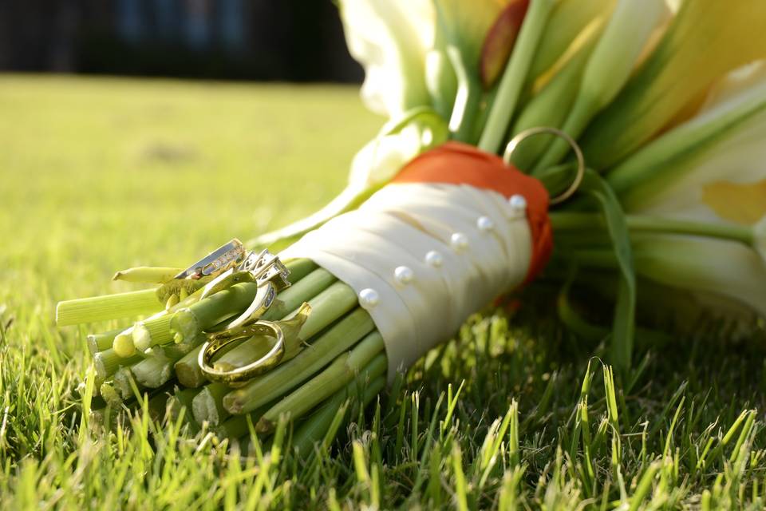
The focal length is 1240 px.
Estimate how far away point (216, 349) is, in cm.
29.8
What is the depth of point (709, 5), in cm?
36.9
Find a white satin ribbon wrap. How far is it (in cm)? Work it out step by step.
Pixel: (409, 245)
Endpoints: (282, 259), (531, 245)
Size in pixels = √((531 - 282)² + (259 - 245)²) = 249 px
Physical size ≈ 6.8 cm
Distance = focal length × physical size / size in pixels = 1240 × 6.8 / 249 = 33.9 cm
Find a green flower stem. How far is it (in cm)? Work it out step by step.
Pixel: (655, 225)
Endpoints: (551, 219), (752, 233)
Size in pixels = √((752 - 551)² + (233 - 219)²) = 201 px
Physical size ≈ 6.1 cm
Distance = focal length × physical size / size in pixels = 1240 × 6.1 / 201 = 37.6 cm
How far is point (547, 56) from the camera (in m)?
0.39
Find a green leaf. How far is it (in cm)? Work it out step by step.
Pixel: (623, 266)
Endpoints: (594, 172), (629, 366)
Size in pixels = √((629 - 594)² + (366 - 172)²) = 197 px
Physical size ≈ 5.7 cm
Distance = focal length × physical size / size in pixels = 1240 × 5.7 / 197 = 35.9 cm
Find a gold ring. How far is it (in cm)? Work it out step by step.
Pixel: (250, 367)
Endpoints: (199, 366), (284, 338)
Size in pixels = √((284 - 199)² + (366 - 338)²) = 89 px
Physical size ≈ 2.1 cm
Distance = focal length × physical size / size in pixels = 1240 × 2.1 / 89 = 29.3 cm
